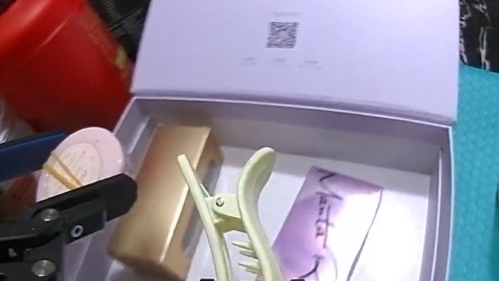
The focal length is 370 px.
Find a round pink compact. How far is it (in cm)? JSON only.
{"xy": [91, 155], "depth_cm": 16.1}
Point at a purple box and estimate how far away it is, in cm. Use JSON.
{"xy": [330, 226], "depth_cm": 22.0}
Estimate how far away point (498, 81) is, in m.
0.246
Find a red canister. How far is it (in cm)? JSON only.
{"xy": [48, 50], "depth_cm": 21.5}
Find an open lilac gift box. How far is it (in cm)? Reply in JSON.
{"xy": [438, 214], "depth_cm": 19.3}
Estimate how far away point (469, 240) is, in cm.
21.2
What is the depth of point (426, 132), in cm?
20.0
